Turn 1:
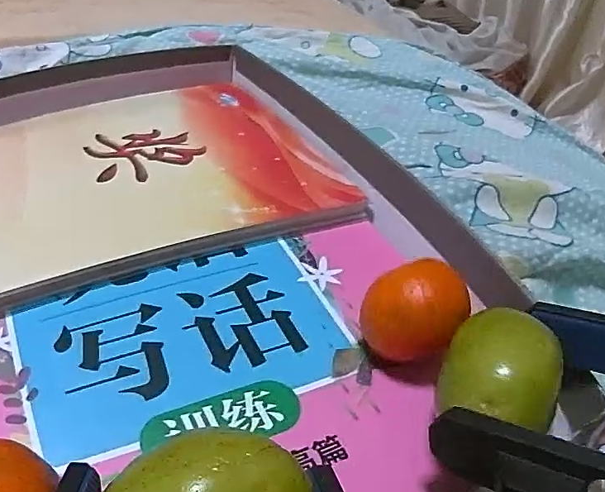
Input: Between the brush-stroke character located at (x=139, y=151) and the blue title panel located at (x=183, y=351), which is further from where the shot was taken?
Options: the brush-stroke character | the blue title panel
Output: the brush-stroke character
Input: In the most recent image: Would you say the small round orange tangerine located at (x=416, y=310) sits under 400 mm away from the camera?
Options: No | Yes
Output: Yes
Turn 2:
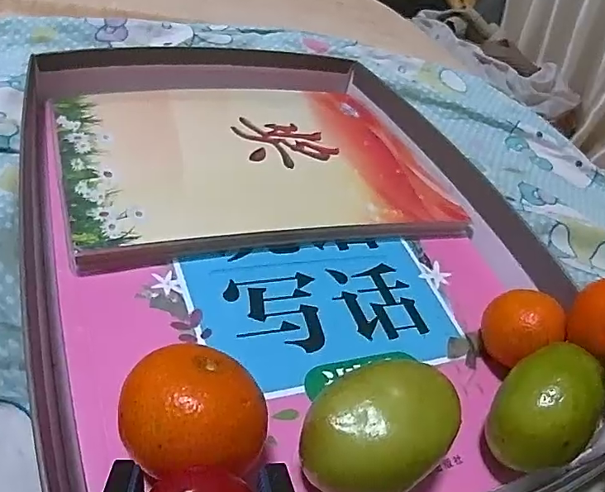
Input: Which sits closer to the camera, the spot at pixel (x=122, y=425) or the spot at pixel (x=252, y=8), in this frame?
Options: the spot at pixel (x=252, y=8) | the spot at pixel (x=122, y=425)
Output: the spot at pixel (x=122, y=425)
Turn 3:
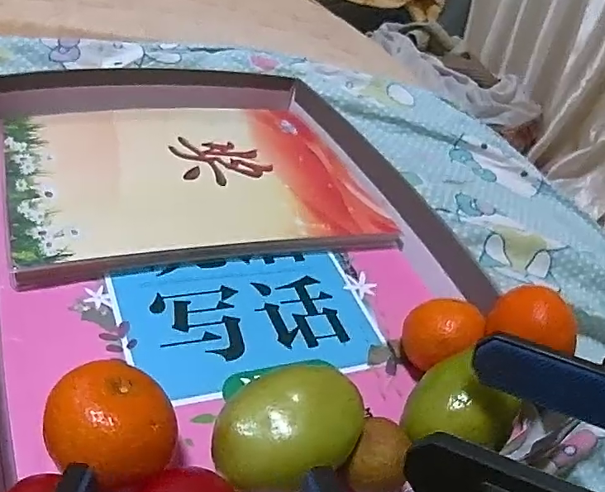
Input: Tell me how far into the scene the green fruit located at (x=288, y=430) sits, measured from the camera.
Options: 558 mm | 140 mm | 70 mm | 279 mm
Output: 140 mm
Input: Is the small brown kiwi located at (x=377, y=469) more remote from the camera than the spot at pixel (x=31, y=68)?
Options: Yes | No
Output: No
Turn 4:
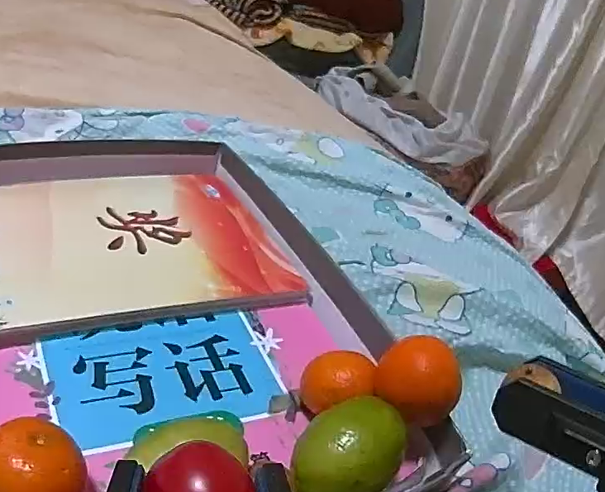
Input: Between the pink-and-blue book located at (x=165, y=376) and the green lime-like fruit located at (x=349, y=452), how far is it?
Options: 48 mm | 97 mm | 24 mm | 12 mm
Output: 97 mm
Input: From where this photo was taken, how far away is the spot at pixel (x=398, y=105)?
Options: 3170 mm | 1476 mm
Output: 1476 mm
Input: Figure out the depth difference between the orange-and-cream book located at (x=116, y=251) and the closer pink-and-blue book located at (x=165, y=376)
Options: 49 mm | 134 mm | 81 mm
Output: 49 mm
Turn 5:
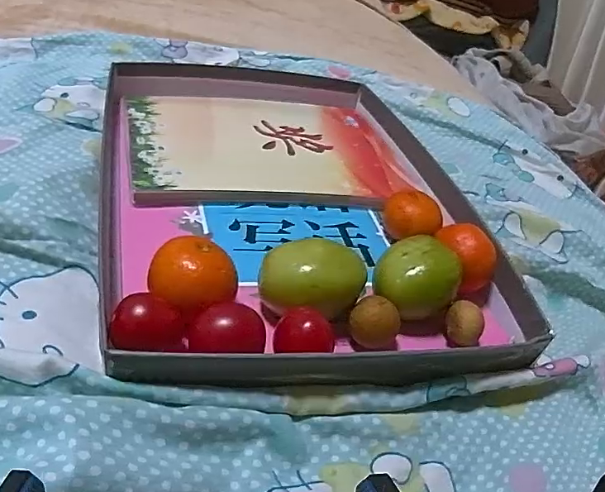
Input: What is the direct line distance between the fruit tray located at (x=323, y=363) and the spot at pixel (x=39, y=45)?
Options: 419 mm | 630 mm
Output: 419 mm
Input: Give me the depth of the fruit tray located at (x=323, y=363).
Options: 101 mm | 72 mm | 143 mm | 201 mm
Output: 201 mm
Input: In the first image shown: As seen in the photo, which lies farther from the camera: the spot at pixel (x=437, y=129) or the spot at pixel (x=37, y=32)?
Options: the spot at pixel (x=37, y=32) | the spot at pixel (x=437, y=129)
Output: the spot at pixel (x=37, y=32)
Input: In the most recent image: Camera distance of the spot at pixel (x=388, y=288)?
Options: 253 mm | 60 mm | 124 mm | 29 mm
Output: 253 mm
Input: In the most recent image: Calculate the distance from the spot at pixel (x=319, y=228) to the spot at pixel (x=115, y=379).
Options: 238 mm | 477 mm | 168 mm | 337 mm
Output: 168 mm
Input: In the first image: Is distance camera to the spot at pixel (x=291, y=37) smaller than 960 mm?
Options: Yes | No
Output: Yes
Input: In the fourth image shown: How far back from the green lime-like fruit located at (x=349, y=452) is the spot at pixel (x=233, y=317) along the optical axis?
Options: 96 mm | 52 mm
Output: 96 mm
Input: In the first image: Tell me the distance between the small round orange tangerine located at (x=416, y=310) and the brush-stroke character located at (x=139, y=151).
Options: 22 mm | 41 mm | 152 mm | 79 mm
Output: 152 mm
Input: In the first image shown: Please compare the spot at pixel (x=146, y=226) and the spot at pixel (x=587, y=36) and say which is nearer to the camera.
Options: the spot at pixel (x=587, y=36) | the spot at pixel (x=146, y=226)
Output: the spot at pixel (x=146, y=226)
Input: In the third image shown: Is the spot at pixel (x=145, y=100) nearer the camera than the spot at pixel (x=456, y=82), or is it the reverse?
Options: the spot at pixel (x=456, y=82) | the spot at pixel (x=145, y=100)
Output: the spot at pixel (x=145, y=100)
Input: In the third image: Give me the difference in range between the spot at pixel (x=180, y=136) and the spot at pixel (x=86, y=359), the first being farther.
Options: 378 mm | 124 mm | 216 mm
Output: 124 mm
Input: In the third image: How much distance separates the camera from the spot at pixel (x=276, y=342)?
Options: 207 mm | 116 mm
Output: 207 mm
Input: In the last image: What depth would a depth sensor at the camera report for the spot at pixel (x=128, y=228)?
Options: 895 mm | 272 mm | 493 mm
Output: 272 mm
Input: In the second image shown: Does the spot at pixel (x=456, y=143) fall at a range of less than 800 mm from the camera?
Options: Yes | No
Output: Yes
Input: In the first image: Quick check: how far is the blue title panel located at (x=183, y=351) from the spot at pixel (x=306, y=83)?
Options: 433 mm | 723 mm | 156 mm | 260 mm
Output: 260 mm
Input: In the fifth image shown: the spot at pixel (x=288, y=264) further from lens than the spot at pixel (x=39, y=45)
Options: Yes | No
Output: No
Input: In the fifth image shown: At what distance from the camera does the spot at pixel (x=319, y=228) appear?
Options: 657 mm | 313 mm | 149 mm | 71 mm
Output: 313 mm
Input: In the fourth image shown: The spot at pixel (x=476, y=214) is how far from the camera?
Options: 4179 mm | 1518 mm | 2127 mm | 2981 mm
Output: 1518 mm
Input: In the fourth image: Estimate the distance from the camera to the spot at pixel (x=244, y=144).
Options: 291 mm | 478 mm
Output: 478 mm
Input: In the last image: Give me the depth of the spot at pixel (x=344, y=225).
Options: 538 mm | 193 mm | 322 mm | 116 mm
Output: 322 mm
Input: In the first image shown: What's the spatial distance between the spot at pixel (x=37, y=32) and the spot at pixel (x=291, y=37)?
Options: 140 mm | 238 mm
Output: 238 mm
